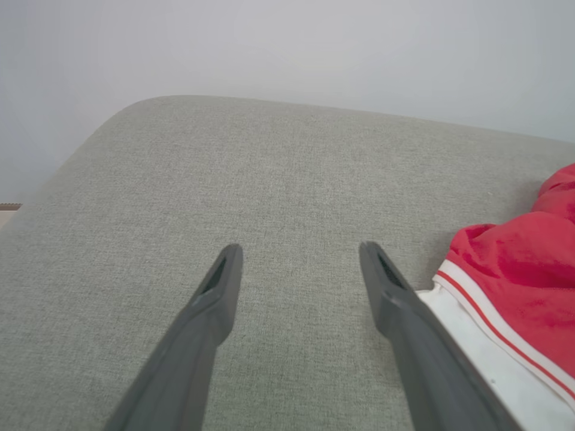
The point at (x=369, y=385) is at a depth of 0.175 m.
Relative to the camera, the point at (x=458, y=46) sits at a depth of 0.460 m.
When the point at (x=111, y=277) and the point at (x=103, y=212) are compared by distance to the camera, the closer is the point at (x=111, y=277).
